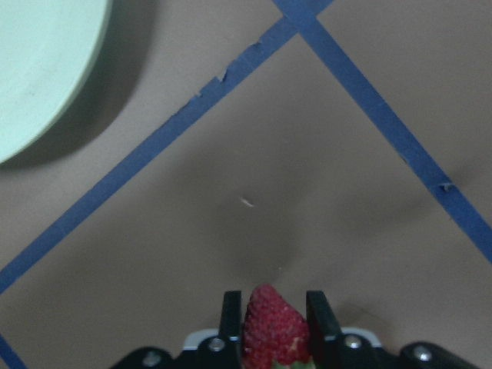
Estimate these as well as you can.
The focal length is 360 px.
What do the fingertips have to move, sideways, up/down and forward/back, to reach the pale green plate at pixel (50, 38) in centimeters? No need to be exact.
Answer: Left: 10 centimetres, up: 13 centimetres, forward: 2 centimetres
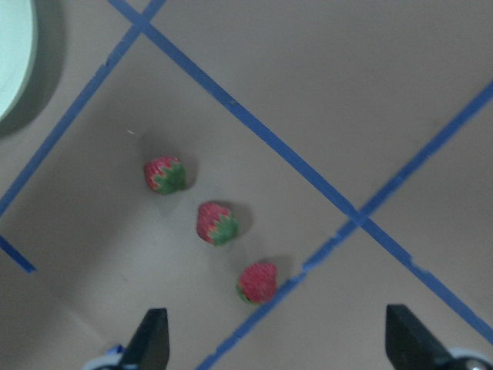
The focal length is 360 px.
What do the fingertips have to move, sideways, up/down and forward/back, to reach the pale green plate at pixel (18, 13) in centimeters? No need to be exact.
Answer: Left: 20 centimetres, up: 18 centimetres, forward: 14 centimetres
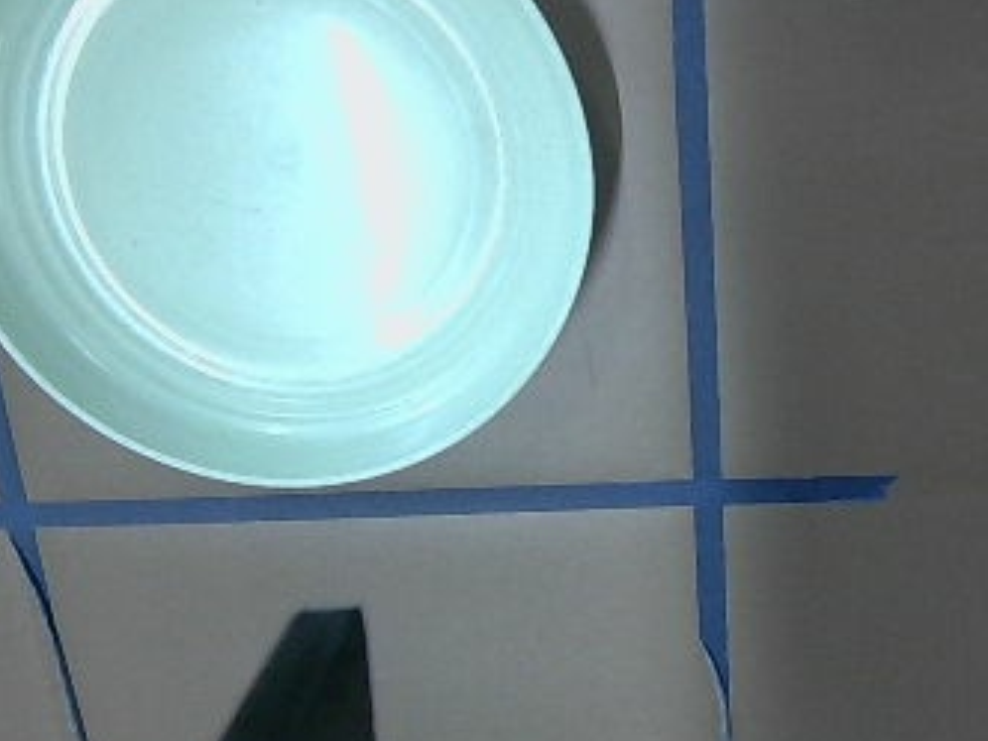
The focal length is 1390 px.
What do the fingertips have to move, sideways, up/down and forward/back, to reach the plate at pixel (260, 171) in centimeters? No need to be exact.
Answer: Left: 15 centimetres, up: 2 centimetres, forward: 28 centimetres
